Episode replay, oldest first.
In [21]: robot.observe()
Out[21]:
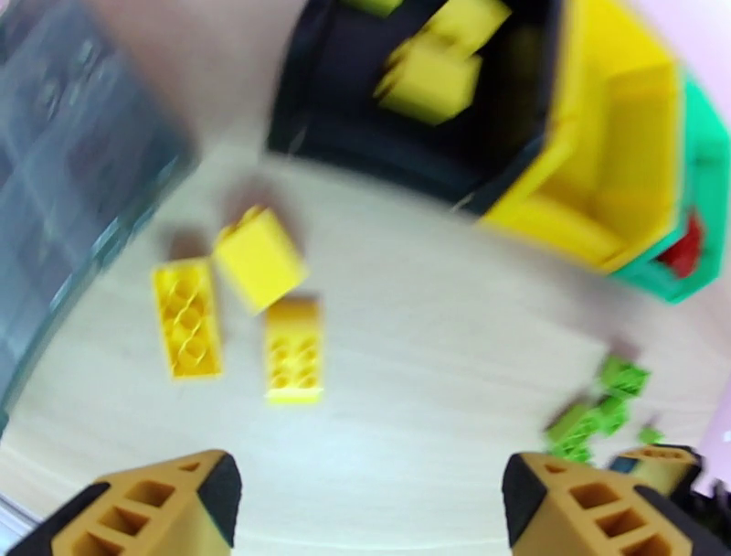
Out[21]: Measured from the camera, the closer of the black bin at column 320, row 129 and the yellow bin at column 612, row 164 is the black bin.
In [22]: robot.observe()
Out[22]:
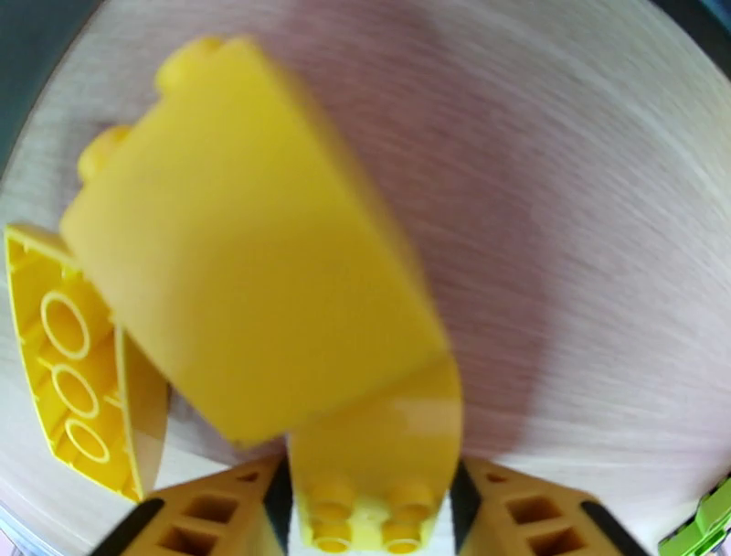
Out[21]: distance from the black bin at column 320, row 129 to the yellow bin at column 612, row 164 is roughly 0.219 metres
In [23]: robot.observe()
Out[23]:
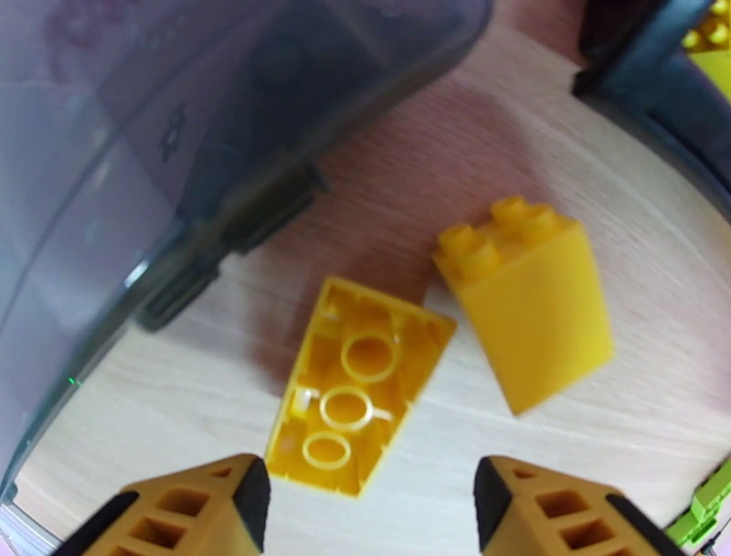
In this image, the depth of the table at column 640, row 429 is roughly 0.134 metres.
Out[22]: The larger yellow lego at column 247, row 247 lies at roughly 0.035 metres from the camera.
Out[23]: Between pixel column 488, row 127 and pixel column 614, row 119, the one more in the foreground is pixel column 614, row 119.
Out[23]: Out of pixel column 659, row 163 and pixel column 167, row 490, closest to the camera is pixel column 167, row 490.
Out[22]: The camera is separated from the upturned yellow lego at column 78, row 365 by 0.054 metres.
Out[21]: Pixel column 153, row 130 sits 0.131 metres from the camera.
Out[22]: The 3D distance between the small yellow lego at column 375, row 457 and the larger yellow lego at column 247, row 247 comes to 0.046 metres.
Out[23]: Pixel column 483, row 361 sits 0.116 metres from the camera.
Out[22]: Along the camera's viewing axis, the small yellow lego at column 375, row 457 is 0.064 metres out.
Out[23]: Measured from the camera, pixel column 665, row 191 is 0.099 metres away.
